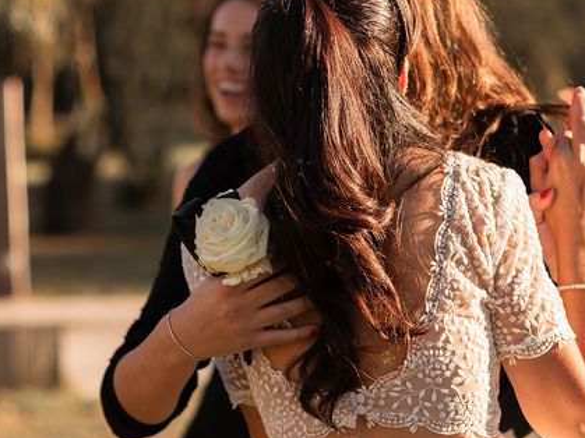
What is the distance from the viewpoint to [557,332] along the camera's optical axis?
1.92 metres

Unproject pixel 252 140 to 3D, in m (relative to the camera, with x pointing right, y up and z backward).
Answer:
(-0.07, 0.13, -2.27)

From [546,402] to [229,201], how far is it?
539 millimetres

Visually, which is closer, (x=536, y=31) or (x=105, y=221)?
(x=536, y=31)

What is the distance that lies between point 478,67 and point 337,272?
1.65 ft

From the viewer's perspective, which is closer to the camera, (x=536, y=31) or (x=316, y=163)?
(x=316, y=163)

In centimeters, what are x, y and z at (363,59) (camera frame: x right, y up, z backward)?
(10, 22, -190)

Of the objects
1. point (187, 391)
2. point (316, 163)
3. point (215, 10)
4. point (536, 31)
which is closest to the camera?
point (316, 163)

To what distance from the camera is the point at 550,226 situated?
2.15 m

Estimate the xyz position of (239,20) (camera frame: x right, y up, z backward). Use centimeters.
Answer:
(-14, 53, -364)

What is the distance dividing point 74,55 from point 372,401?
856cm

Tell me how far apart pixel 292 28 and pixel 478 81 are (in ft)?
1.55

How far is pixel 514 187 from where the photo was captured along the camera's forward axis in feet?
6.32

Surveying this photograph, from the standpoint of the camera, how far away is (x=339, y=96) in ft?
6.05

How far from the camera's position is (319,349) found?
6.31ft

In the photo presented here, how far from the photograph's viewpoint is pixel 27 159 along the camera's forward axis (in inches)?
1023

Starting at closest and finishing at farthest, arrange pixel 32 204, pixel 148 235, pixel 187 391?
1. pixel 187 391
2. pixel 148 235
3. pixel 32 204

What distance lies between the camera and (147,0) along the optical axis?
10487mm

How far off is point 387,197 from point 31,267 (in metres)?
11.8

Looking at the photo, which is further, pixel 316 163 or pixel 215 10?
pixel 215 10

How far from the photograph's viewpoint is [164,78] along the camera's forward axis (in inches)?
459

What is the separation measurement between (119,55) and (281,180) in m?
9.57

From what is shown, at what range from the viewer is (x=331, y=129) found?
1846 mm
